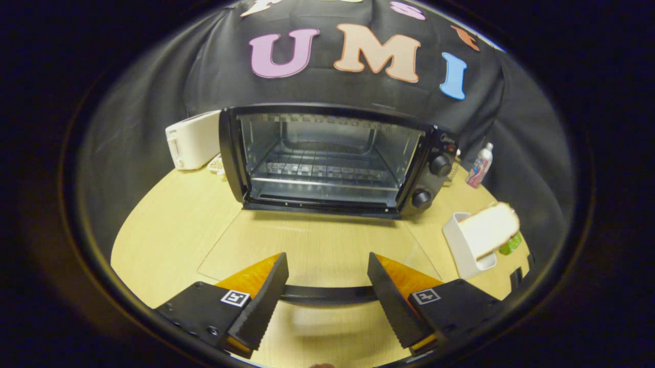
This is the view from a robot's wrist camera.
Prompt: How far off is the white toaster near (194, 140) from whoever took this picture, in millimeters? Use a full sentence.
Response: The white toaster near (194, 140) is at a depth of 312mm.

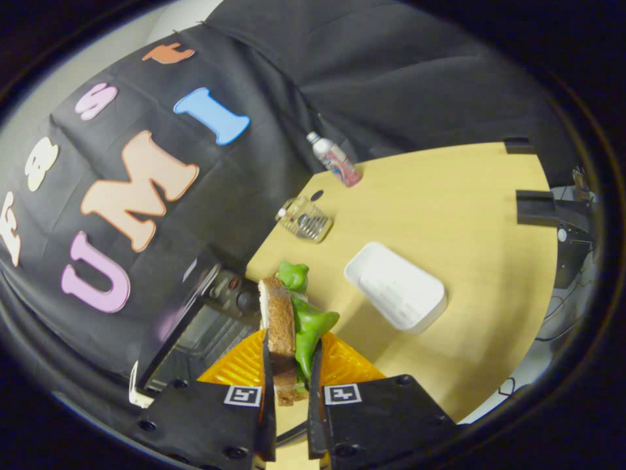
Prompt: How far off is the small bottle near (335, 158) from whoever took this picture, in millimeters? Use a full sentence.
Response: The small bottle near (335, 158) is at a depth of 498mm.

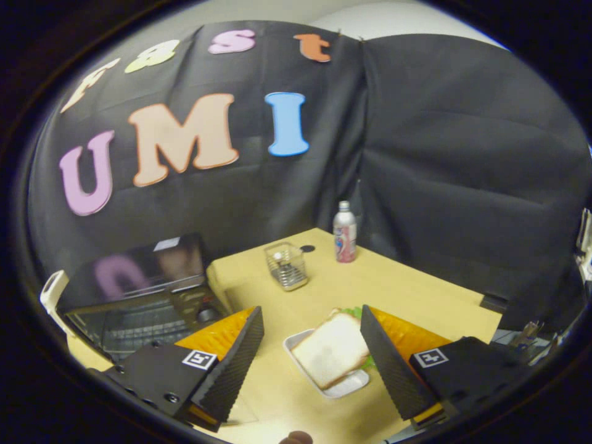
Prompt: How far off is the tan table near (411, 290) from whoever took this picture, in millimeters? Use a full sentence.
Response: The tan table near (411, 290) is at a depth of 384mm.

